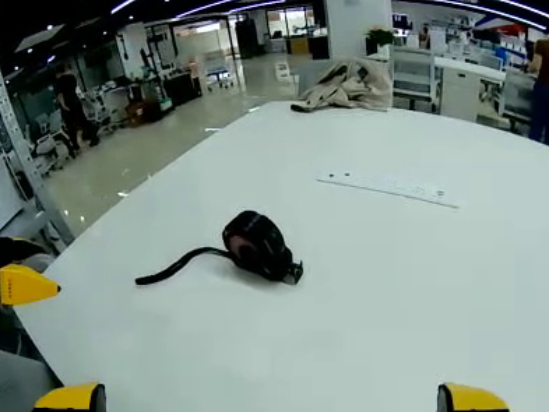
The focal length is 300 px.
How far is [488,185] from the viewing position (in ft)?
1.753

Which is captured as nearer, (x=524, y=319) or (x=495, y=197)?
(x=524, y=319)

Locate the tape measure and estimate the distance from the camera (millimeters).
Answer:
(261,245), 372 millimeters

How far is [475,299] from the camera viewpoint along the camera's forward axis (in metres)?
0.317

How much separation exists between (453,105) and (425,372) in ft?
9.974

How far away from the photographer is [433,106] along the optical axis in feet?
8.646

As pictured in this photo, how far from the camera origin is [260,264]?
1.276 feet

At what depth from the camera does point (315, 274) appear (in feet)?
1.316

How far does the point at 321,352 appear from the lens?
29.9 cm

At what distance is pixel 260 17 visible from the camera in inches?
219.11

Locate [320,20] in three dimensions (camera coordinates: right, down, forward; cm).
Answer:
(91.3, -382.3, 512.2)

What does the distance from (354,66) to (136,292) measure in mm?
1213

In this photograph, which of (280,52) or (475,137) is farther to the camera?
(280,52)

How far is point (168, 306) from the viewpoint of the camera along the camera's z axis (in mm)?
387

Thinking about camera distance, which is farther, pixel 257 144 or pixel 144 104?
pixel 144 104

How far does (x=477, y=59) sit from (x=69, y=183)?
6342 mm

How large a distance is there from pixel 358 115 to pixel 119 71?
19.568 feet

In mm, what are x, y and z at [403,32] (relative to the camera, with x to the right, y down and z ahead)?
(2367, -3366, 4525)
